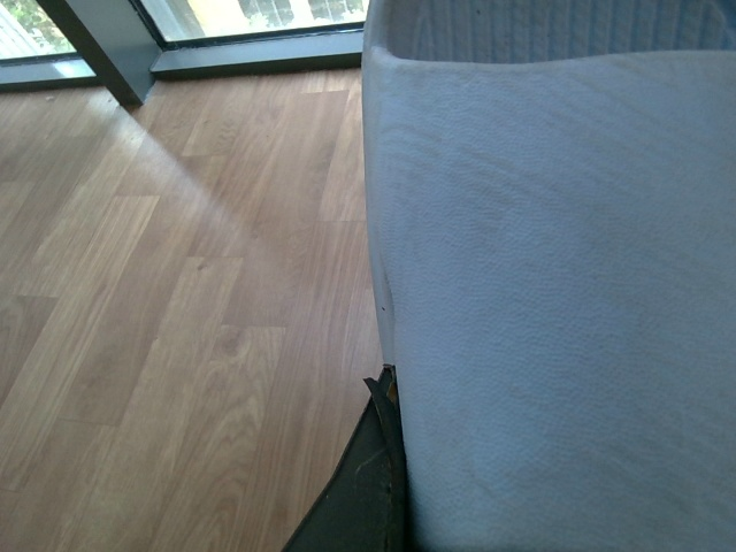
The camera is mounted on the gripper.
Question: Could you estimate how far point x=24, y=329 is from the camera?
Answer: 802 millimetres

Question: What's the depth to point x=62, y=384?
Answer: 721 millimetres

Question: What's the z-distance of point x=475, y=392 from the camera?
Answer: 65 millimetres

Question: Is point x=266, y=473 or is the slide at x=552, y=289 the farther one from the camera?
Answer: Point x=266, y=473

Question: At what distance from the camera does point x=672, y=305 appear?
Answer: 65 millimetres

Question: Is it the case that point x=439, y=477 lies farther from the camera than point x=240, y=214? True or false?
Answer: False

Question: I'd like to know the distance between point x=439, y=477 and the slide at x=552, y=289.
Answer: 32 millimetres

